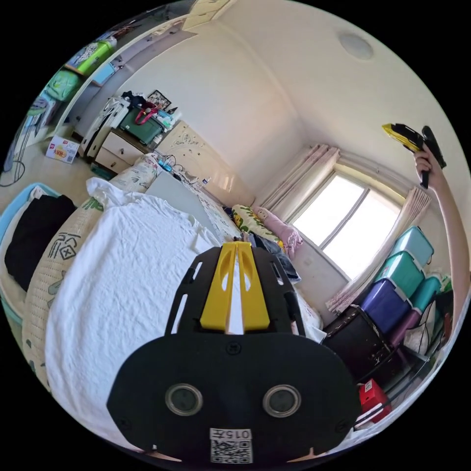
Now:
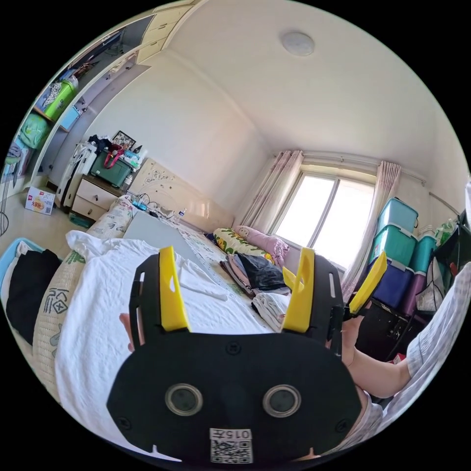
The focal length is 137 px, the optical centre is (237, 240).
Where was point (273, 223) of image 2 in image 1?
[292, 213]
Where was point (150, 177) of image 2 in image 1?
[180, 140]
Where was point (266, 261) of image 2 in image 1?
[279, 248]
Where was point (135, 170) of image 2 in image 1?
[166, 130]
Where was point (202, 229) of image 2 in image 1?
[221, 202]
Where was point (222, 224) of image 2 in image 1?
[243, 202]
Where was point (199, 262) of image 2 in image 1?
[215, 232]
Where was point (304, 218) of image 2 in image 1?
[324, 217]
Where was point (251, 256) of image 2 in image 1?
[266, 240]
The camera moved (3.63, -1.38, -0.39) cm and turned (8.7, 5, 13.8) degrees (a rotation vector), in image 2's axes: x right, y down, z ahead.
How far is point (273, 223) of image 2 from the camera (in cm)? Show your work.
Match in image 1: (292, 213)
Lens distortion: small
Corrected for the turn = (292, 213) rotated by (-8.7, -5, -13.8) degrees = (272, 224)
Shift in x = 272 − 273 = -1 px, too small to triangulate
Estimated depth ≈ 284.7 cm
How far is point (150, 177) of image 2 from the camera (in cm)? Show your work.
Match in image 1: (180, 140)
Lens distortion: too large to triangulate
Estimated depth ≈ 185.2 cm
